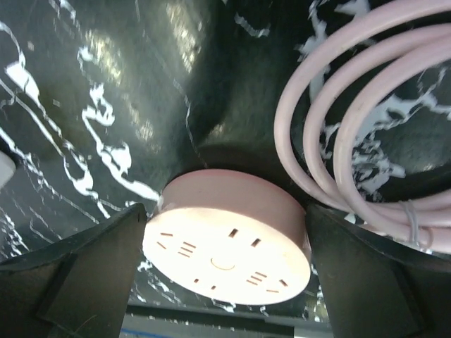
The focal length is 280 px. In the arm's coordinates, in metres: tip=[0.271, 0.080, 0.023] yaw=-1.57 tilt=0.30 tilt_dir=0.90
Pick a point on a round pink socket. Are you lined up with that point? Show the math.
Round pink socket: at (226, 243)
Spot straight below the gripper: (225, 207)
Offset right in the picture ≈ 0.003 m
Offset up in the picture ≈ -0.015 m
Picture right, in the arm's axes = (cos(yaw), sin(yaw)) = (cos(-1.57), sin(-1.57)) = (0.001, -1.000)
Picture up, in the arm's axes = (-sin(yaw), cos(yaw)) = (1.000, 0.001)
Move = offset right · picture right + offset up · picture up = 0.003 · (0.001, -1.000) + (-0.015) · (1.000, 0.001) = (-0.015, -0.003) m
Target = tip + move = (0.271, 0.080) + (-0.015, -0.003) = (0.256, 0.077) m
Length of the move = √((-0.015)² + (-0.003)²) = 0.015 m
Lined up (within 0.02 m)? 0.015 < 0.02, so yes
